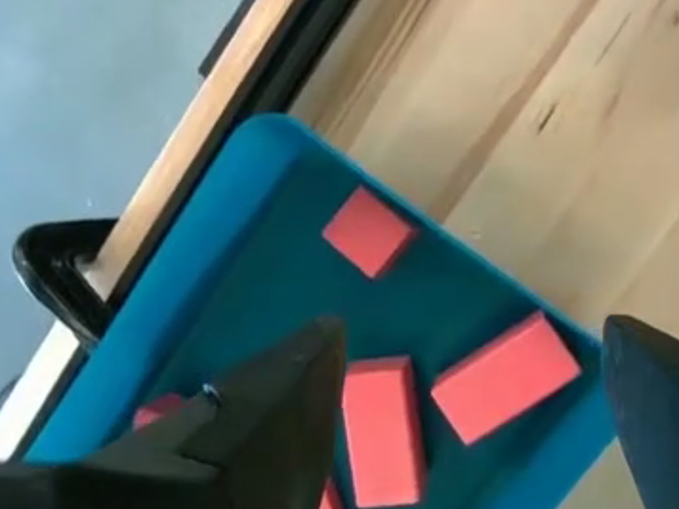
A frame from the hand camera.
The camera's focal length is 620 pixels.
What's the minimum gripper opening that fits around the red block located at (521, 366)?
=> 0.032m.
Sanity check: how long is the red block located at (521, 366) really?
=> 0.060m.
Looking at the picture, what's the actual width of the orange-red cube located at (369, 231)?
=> 0.033m.
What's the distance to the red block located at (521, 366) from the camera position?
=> 0.266m.
